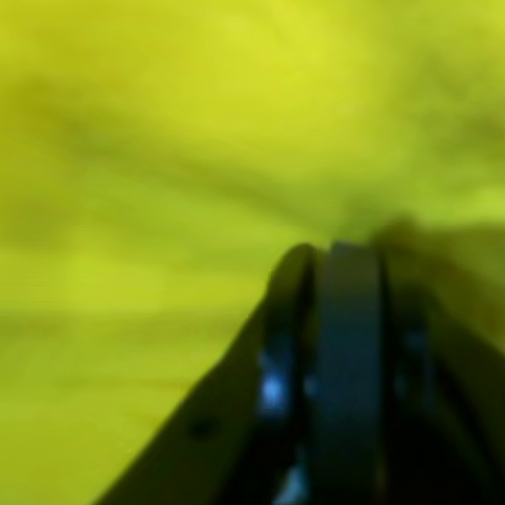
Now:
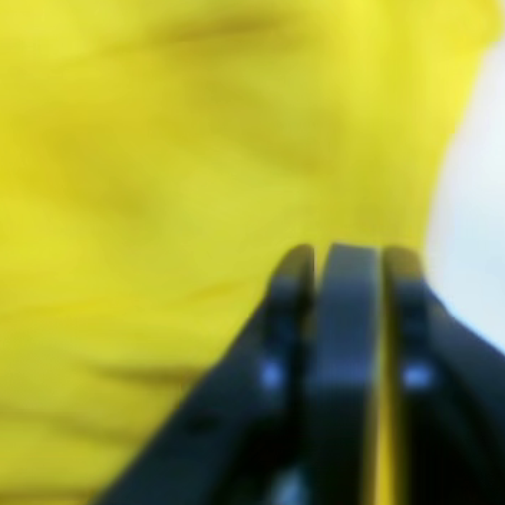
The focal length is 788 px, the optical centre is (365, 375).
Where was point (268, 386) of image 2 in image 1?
on the gripper
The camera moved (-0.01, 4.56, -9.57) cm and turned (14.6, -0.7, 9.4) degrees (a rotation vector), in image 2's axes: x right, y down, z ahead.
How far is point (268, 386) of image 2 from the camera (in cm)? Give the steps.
In image 1: it moves with the camera, so can't triangulate
Depth ≈ 9.0 cm
